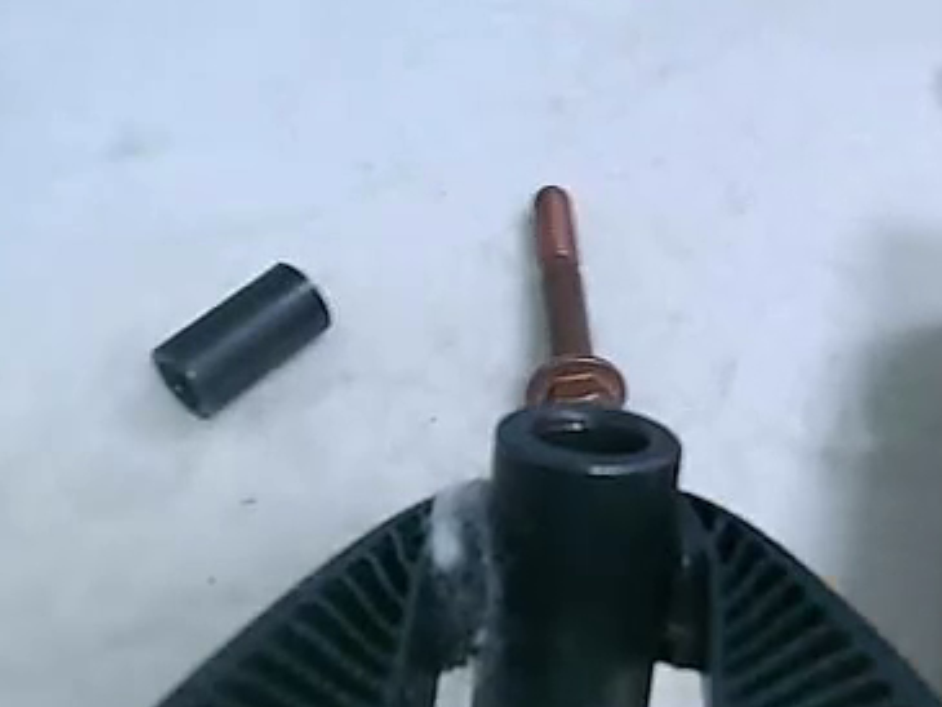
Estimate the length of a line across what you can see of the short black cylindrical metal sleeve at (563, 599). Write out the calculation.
Physical size ≈ 1.8 cm
Endpoints: (494, 593), (667, 608)
Apparent size = √((667 - 494)² + (608 - 593)²) = 174 px
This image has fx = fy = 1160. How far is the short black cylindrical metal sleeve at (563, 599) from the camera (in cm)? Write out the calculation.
Distance = focal length × physical size / apparent size = 1160 × 1.8 / 174 = 12.0 cm
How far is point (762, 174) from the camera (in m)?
0.300
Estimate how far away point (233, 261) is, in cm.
27.3
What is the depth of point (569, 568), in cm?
11.5
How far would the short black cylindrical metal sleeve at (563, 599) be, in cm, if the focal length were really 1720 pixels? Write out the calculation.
Distance = focal length × physical size / apparent size = 1720 × 1.8 / 174 = 17.8 cm
